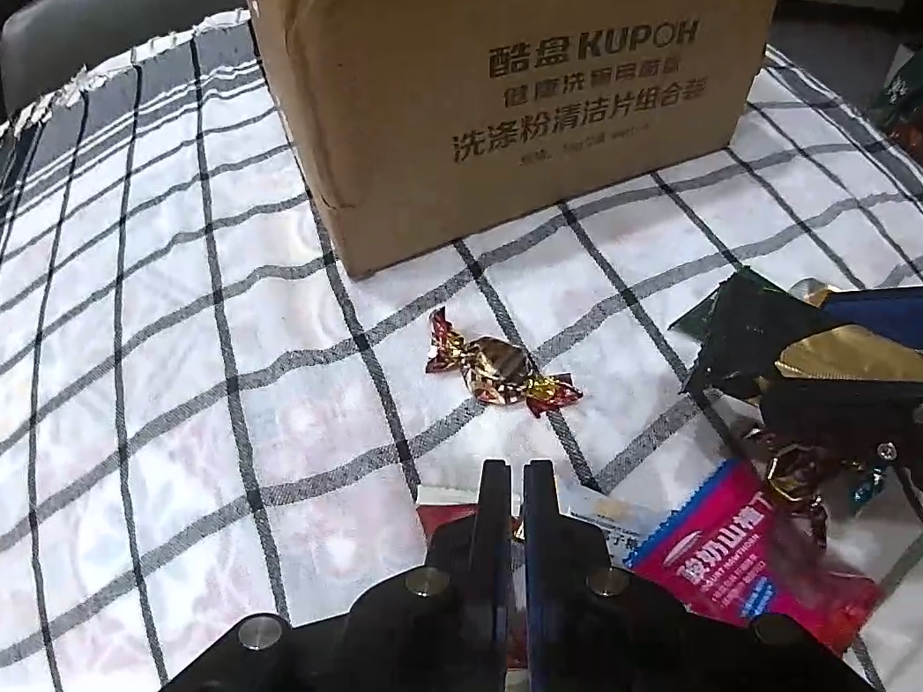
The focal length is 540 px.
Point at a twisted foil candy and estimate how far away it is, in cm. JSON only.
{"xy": [500, 373], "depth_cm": 19.2}
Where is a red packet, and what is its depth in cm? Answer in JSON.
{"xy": [730, 556], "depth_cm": 15.0}
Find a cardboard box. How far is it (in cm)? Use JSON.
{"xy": [485, 43], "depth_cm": 16.7}
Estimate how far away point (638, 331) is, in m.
0.22
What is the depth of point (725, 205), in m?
0.27
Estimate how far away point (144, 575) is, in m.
0.15
